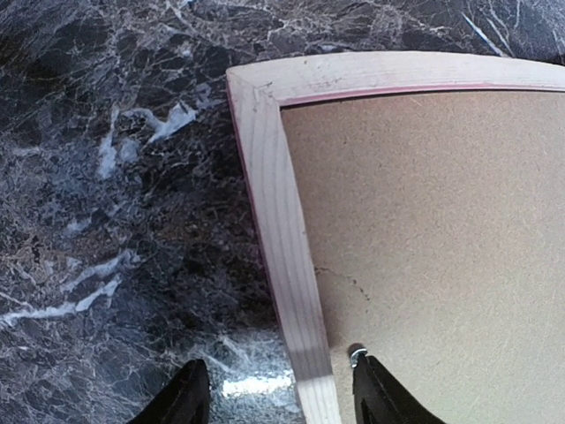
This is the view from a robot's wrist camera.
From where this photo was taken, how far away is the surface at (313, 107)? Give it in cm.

Estimated at 10.4 centimeters.

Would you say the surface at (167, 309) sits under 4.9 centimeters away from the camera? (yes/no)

No

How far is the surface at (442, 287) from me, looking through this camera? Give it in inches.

Roughly 4.6 inches from the viewpoint.

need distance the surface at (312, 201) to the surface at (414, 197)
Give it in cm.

Best guess: 4.3 centimeters.

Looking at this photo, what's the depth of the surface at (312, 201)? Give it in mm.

About 108 millimeters from the camera.

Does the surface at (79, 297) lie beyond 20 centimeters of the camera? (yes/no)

No

